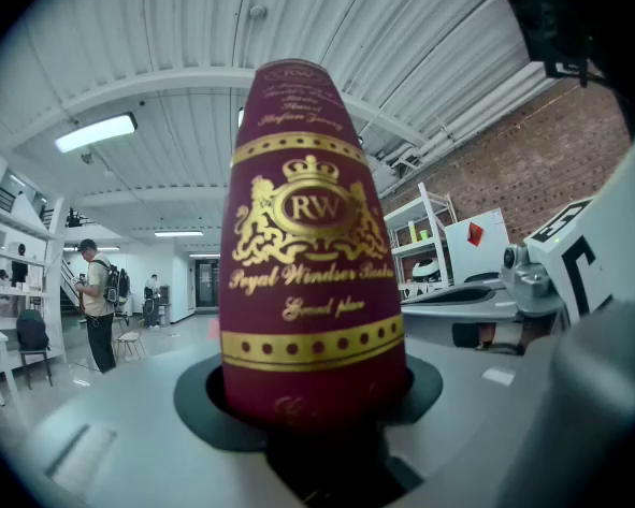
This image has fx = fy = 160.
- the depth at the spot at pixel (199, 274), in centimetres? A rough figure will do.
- About 523 cm from the camera.
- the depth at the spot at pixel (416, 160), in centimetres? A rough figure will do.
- About 178 cm from the camera.
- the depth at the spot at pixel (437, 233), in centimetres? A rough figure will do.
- About 129 cm from the camera.
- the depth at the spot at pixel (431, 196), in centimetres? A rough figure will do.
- About 144 cm from the camera.
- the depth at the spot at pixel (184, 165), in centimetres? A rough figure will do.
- About 171 cm from the camera.
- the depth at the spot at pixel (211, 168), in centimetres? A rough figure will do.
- About 192 cm from the camera.
